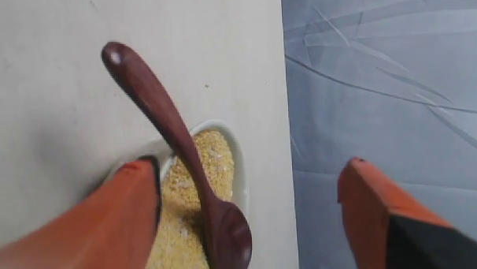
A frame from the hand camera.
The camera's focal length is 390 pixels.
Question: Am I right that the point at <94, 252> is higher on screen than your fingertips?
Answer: No.

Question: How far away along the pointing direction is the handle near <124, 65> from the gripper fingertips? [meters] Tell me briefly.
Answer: Around 0.032 meters to go.

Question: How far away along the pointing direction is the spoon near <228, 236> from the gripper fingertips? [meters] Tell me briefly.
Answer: Around 0.086 meters to go.

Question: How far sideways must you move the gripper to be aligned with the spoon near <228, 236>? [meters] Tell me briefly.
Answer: Should be 0.015 meters left.

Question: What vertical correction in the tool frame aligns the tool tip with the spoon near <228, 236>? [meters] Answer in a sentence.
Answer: It's 0.098 meters down.

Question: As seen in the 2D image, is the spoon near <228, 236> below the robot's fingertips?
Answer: Yes.

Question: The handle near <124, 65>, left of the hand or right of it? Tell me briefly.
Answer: Left for the handle near <124, 65>.

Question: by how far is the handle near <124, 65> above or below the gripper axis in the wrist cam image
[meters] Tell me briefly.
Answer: Should be 0.028 meters up.

